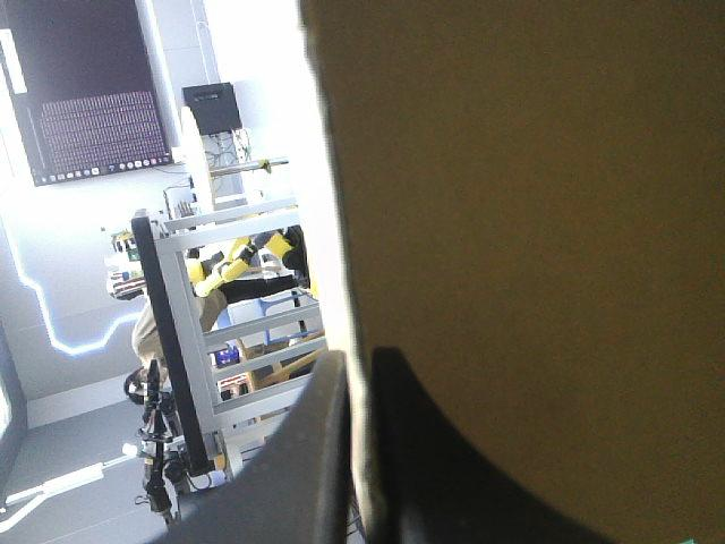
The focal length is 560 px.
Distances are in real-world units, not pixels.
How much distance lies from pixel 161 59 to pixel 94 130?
41.41 inches

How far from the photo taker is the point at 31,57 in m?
5.78

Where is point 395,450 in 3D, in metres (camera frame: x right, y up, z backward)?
(0.005, -0.030, -0.080)

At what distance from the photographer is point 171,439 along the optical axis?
2.06m

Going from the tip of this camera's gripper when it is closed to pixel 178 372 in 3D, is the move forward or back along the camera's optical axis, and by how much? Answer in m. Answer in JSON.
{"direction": "forward", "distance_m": 1.777}

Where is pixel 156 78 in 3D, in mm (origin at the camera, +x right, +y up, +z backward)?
(-2198, 1803, -6166)

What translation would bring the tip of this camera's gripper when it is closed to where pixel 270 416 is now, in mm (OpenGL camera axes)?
(-331, -616, -1984)

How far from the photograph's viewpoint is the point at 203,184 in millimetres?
3792

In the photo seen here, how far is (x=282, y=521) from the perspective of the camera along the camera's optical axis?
0.06m

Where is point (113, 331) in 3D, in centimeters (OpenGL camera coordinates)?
(-272.6, -98.3, -629.9)

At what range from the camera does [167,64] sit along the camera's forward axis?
6157 millimetres

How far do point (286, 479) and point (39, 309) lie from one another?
22.654 feet

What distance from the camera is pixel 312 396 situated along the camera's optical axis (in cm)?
9.5

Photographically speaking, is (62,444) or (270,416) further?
(62,444)

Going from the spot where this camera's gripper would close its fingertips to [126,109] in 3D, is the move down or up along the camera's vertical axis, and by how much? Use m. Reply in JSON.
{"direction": "up", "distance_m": 1.480}

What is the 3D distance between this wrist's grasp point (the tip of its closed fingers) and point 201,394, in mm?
1948

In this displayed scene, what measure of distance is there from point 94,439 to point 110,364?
3.049 ft

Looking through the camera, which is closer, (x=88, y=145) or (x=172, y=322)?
(x=172, y=322)

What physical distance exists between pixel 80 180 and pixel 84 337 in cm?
171.2

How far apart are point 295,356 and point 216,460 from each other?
1.07m

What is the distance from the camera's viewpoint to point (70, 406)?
20.074 feet

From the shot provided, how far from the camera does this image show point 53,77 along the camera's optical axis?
5.86 meters

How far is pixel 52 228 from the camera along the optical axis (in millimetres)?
5995

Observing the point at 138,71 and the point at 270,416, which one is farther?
the point at 138,71

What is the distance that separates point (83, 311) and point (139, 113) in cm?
224.2
